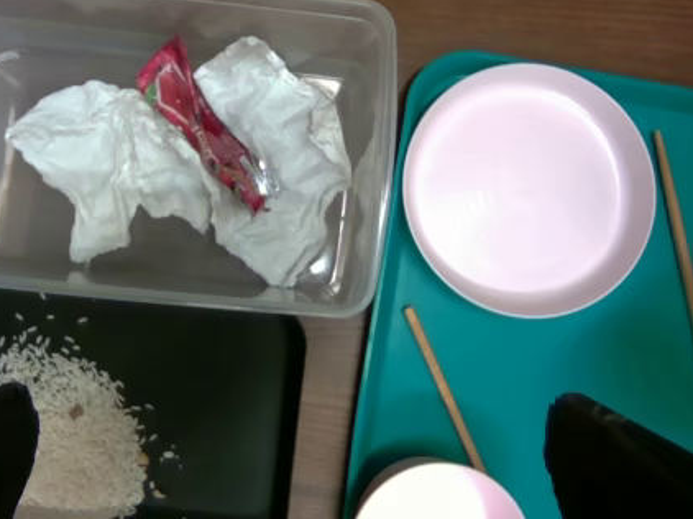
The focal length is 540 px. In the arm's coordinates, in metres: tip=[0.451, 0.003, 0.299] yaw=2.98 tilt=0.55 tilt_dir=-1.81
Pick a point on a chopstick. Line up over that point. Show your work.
Chopstick: at (659, 140)
Going straight down, the gripper lands at: (271, 309)
Gap right in the picture ~ 0.300 m
Gap up in the picture ~ 0.133 m
Picture right, in the arm's axes = (cos(yaw), sin(yaw)) = (cos(2.98), sin(2.98)) = (-0.987, 0.161)
Picture up, in the arm's axes = (-sin(yaw), cos(yaw)) = (-0.161, -0.987)
Move = gap right * picture right + gap up * picture up = 0.300 * (-0.987, 0.161) + 0.133 * (-0.161, -0.987) = (-0.318, -0.083) m
Goal = tip + move = (0.451, 0.003) + (-0.318, -0.083) = (0.133, -0.080) m
Length of the move = sqrt((-0.318)**2 + (-0.083)**2) = 0.329 m
Lined up before the move (within 0.02 m)? 0.329 >= 0.02, so no
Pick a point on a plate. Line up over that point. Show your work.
Plate: at (531, 192)
Going straight down, the gripper lands at: (271, 309)
Gap right in the picture ~ 0.197 m
Gap up in the picture ~ 0.090 m
Picture right, in the arm's axes = (cos(yaw), sin(yaw)) = (cos(2.98), sin(2.98)) = (-0.987, 0.161)
Picture up, in the arm's axes = (-sin(yaw), cos(yaw)) = (-0.161, -0.987)
Move = gap right * picture right + gap up * picture up = 0.197 * (-0.987, 0.161) + 0.090 * (-0.161, -0.987) = (-0.209, -0.057) m
Goal = tip + move = (0.451, 0.003) + (-0.209, -0.057) = (0.242, -0.054) m
Length of the move = sqrt((-0.209)**2 + (-0.057)**2) = 0.217 m
Lined up before the move (within 0.02 m)? 0.217 >= 0.02, so no
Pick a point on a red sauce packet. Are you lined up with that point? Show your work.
Red sauce packet: at (166, 84)
Going straight down, the gripper lands at: (271, 309)
Gap right in the picture ~ -0.075 m
Gap up in the picture ~ 0.154 m
Picture right, in the arm's axes = (cos(yaw), sin(yaw)) = (cos(2.98), sin(2.98)) = (-0.987, 0.161)
Picture up, in the arm's axes = (-sin(yaw), cos(yaw)) = (-0.161, -0.987)
Move = gap right * picture right + gap up * picture up = -0.075 * (-0.987, 0.161) + 0.154 * (-0.161, -0.987) = (0.049, -0.164) m
Goal = tip + move = (0.451, 0.003) + (0.049, -0.164) = (0.500, -0.161) m
Length of the move = sqrt(0.049**2 + (-0.164)**2) = 0.171 m
Lined up (within 0.02 m)? 0.171 >= 0.02, so no
